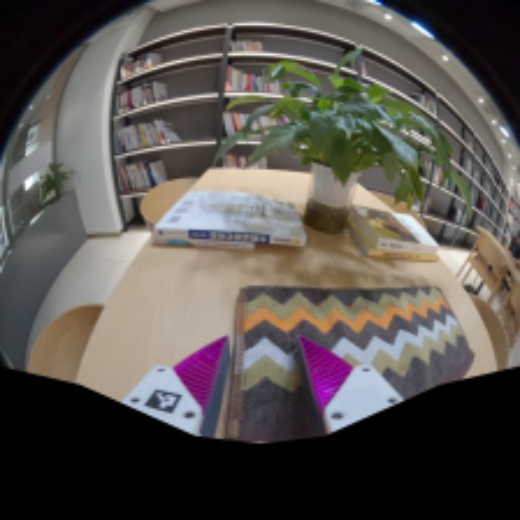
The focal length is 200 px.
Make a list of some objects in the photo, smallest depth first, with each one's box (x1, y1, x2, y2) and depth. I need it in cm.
1. zigzag patterned cloth: [228, 286, 474, 441]; 18.0 cm
2. yellow book: [348, 221, 439, 262]; 34.3 cm
3. white book: [153, 190, 306, 246]; 35.7 cm
4. wooden chair: [139, 176, 197, 228]; 64.3 cm
5. wooden chair: [371, 190, 427, 230]; 77.6 cm
6. white book: [149, 160, 167, 183]; 162.9 cm

